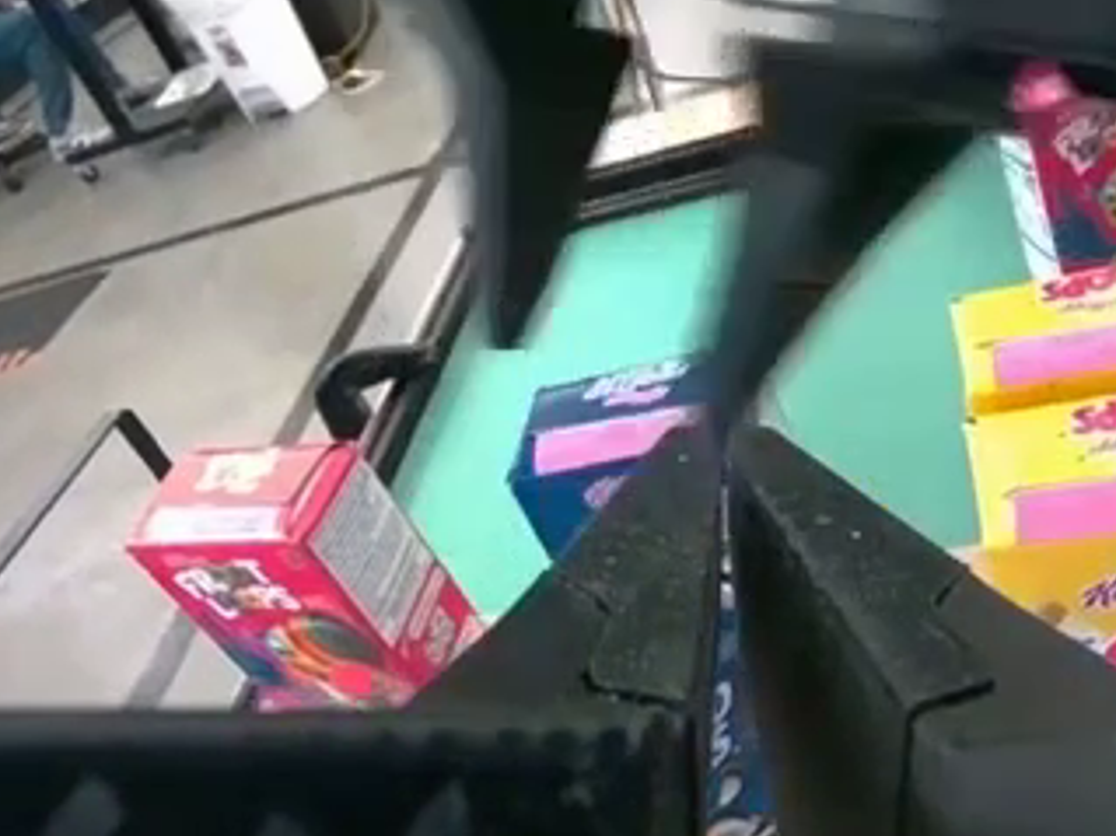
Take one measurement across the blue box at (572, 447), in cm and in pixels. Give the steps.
Actual size ≈ 5.7 cm
Opposite edges: (518, 503), (657, 360)
Size in pixels = √((657 - 518)² + (503 - 360)²) = 199 px
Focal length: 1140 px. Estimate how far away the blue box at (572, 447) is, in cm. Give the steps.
Distance = focal length · actual size / size in pixels = 1140 · 5.7 / 199 = 32.7 cm
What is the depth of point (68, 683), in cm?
199.2
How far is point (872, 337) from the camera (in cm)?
57.2
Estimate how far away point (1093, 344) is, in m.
0.274
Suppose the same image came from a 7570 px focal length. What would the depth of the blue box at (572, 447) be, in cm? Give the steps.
Distance = focal length · actual size / size in pixels = 7570 · 5.7 / 199 = 216.8 cm
